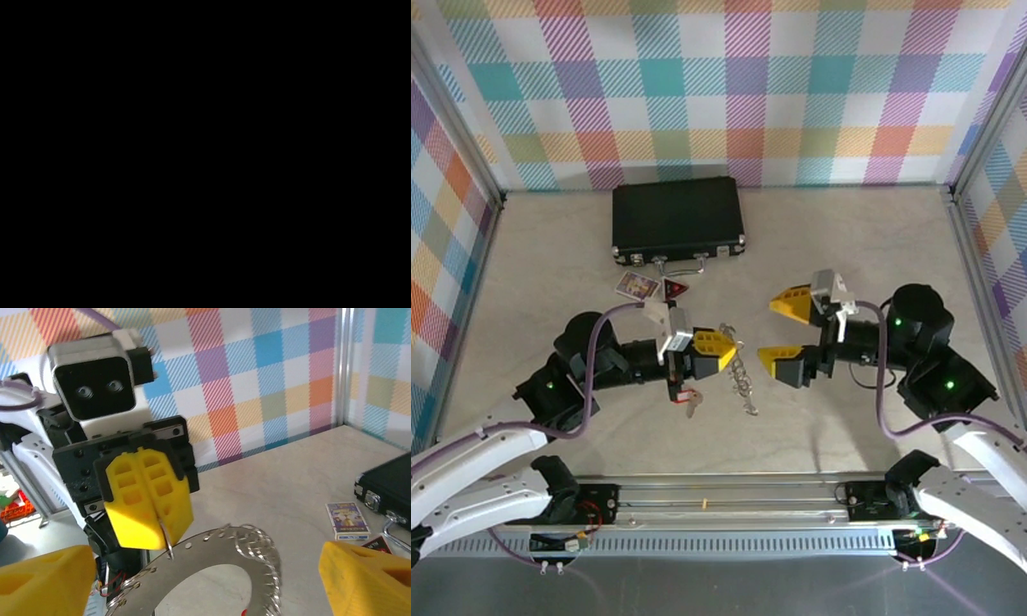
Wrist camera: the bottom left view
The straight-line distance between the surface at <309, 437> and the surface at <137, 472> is 788 mm.
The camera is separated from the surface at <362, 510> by 523 mm.
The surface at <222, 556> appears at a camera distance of 151 mm.
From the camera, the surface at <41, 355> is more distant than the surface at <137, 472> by 449 mm.
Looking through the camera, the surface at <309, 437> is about 831 mm away.
